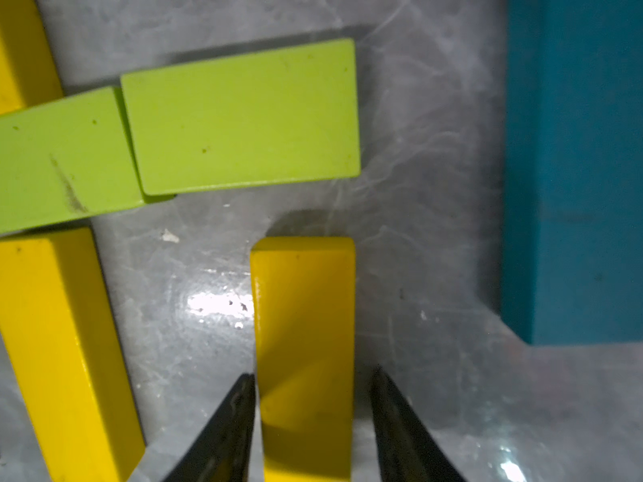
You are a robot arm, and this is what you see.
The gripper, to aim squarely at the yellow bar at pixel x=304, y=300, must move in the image up.
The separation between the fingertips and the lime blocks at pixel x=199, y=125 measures nine centimetres.
